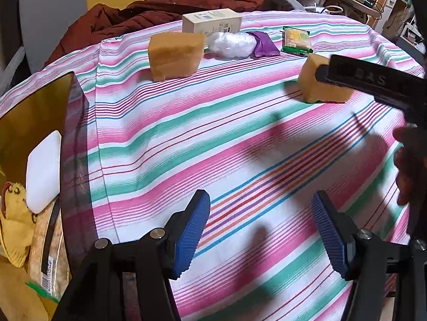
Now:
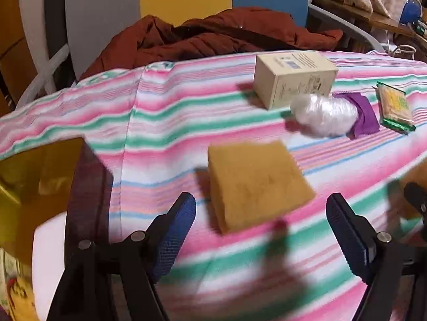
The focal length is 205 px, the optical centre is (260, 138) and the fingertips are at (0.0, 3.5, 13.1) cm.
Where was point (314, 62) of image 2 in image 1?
[224, 14]
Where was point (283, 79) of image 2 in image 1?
[199, 25]
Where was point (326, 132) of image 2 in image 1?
[232, 55]
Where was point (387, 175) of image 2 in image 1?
[284, 78]
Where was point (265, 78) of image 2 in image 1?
[189, 28]
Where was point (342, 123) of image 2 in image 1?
[244, 47]
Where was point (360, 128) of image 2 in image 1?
[259, 51]
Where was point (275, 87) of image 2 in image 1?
[195, 32]
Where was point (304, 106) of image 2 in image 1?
[214, 39]
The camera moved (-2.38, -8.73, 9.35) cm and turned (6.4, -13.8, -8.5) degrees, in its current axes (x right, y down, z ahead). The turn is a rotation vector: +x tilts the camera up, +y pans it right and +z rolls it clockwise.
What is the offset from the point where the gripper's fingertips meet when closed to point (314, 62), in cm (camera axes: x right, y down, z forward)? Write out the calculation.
Match in image 1: (224, 14)
Lens distortion: too large to triangulate
Depth by eye ≈ 23.8 cm
Right of the camera ≈ 6.8 cm
Down from the camera ≈ -9.5 cm
From the fingertips = (right, down, depth) − fingertips = (6.8, -9.5, 23.8) − (0.0, 3.5, 13.1) = (6.8, -13.0, 10.7) cm
Would closing now pinch that exact spot? no
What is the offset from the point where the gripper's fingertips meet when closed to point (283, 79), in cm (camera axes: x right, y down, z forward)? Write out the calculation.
Match in image 1: (199, 25)
Lens distortion: too large to triangulate
Depth by eye ≈ 21.3 cm
Right of the camera ≈ 2.4 cm
Down from the camera ≈ -6.4 cm
From the fingertips = (right, down, depth) − fingertips = (2.4, -6.4, 21.3) − (0.0, 3.5, 13.1) = (2.4, -9.9, 8.2) cm
Would closing now pinch that exact spot? no
